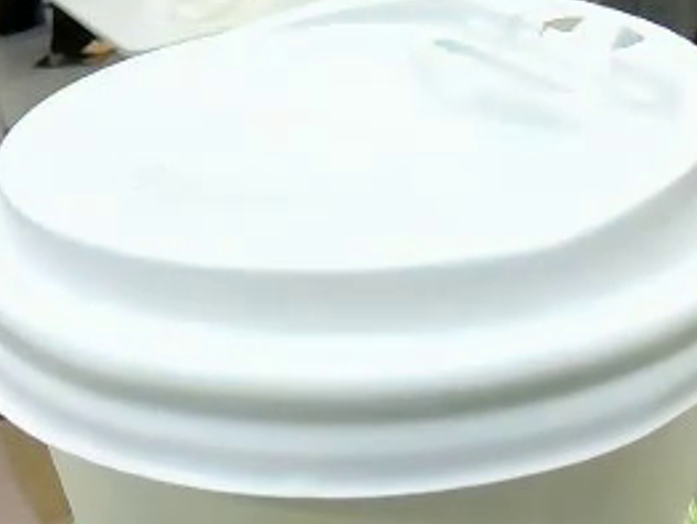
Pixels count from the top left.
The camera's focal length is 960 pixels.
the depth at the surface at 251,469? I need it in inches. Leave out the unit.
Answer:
2.9
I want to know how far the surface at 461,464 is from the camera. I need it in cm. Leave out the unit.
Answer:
7.3
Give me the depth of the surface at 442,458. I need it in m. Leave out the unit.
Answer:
0.073
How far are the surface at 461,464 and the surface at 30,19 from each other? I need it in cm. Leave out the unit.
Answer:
527.9
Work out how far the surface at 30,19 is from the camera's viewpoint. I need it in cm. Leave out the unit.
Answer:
489.5
